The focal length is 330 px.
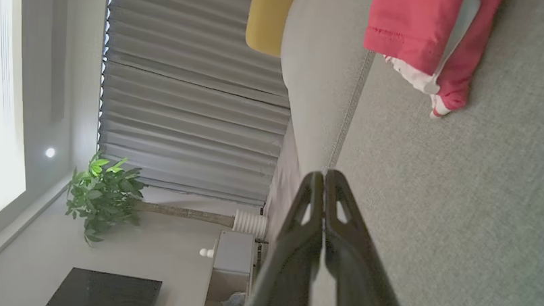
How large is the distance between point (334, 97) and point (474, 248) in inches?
19.20

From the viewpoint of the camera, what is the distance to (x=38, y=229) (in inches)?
126.26

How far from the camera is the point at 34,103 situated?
10.596 ft

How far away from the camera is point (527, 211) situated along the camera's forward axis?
12.6 centimetres

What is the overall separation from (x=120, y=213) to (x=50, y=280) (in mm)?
801

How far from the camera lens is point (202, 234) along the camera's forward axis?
3.600m

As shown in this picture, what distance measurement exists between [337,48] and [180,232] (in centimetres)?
328.0

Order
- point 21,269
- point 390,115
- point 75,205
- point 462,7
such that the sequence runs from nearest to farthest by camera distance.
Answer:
1. point 462,7
2. point 390,115
3. point 21,269
4. point 75,205

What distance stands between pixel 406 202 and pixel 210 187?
4.080 m

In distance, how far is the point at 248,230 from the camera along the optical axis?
3.470 metres

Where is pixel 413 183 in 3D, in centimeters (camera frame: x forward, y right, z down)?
(21.2, 9.5, 2.0)

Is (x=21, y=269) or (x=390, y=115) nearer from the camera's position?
(x=390, y=115)

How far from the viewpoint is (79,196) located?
3199 mm

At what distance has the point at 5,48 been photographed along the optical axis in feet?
8.788

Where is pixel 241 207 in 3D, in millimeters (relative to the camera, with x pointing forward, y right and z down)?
(4117, -358, 663)

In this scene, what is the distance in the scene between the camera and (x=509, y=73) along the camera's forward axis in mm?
151

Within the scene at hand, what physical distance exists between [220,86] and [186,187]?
1332 millimetres

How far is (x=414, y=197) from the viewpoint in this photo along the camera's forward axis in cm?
20.7

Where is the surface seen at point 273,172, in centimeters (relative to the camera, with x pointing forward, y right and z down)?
(405.0, 3.0, 23.8)

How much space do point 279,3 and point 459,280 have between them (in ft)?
8.812

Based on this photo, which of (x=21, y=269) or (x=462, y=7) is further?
(x=21, y=269)

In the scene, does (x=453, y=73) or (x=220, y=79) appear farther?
(x=220, y=79)

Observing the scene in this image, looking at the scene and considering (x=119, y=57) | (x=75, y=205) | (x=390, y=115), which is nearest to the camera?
(x=390, y=115)
